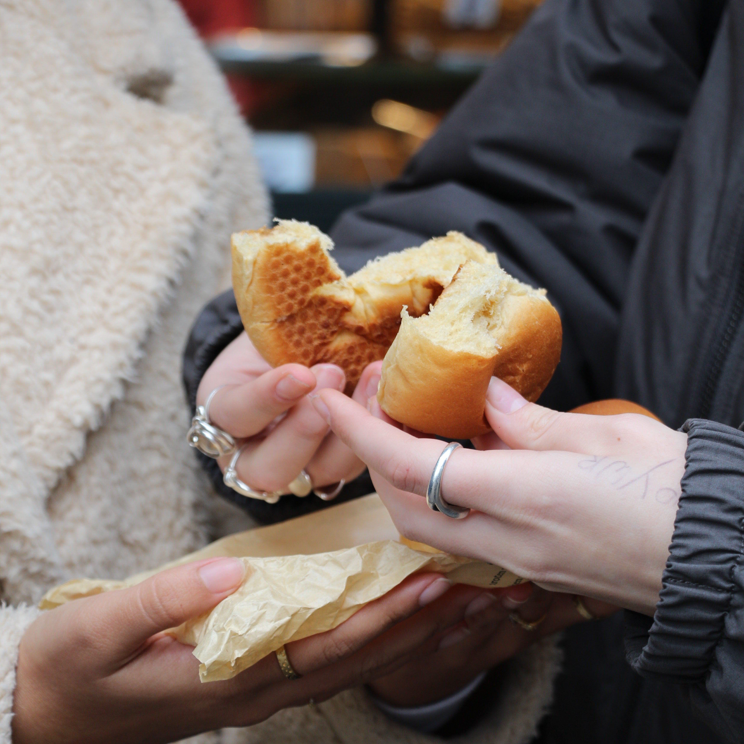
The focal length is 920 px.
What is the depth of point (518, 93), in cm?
44.5
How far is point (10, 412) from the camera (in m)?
0.359
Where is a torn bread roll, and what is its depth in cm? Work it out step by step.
Pixel: (335, 300)
Edge pixels: (236, 300), (495, 262)
Span in pixels = √((495 − 236)² + (300 − 262)²) = 262 px
True span ≈ 9.7 cm
Depth = focal length × true span / span in pixels = 920 × 9.7 / 262 = 34.1 cm
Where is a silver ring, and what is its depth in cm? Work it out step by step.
Pixel: (437, 487)
Edge pixels: (444, 448), (445, 515)
Span in pixels = √((445 − 444)² + (515 − 448)²) = 67 px
True span ≈ 2.1 cm
Depth = focal length × true span / span in pixels = 920 × 2.1 / 67 = 28.8 cm
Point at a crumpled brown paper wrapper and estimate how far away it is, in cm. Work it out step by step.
Pixel: (300, 583)
Edge pixels: (39, 605), (515, 576)
Span in pixels = √((515 − 39)² + (605 − 576)²) = 477 px
True span ≈ 17.3 cm
Depth = focal length × true span / span in pixels = 920 × 17.3 / 477 = 33.4 cm
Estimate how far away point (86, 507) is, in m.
0.379
